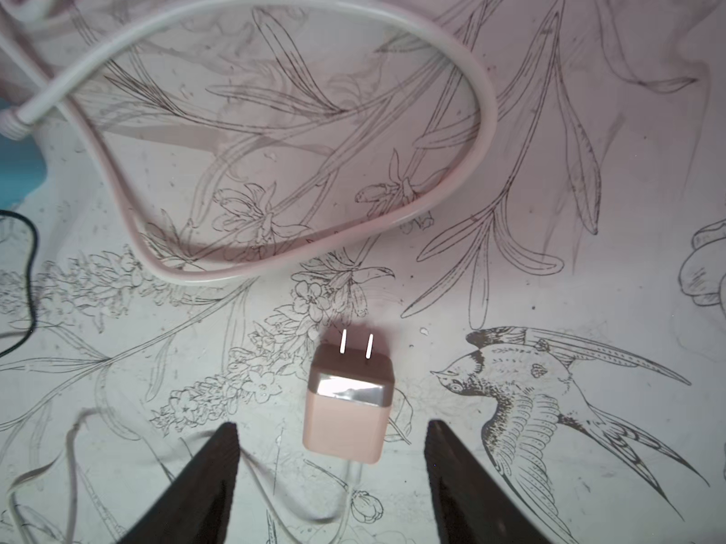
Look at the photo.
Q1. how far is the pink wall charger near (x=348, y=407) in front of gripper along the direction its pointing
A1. Depth-wise, along the approach, the pink wall charger near (x=348, y=407) lies in front of the fingers by 0.04 metres.

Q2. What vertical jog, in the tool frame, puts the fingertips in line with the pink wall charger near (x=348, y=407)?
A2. The up/down move of the end effector in its own frame that lines it up with the pink wall charger near (x=348, y=407) is 0.03 metres down.

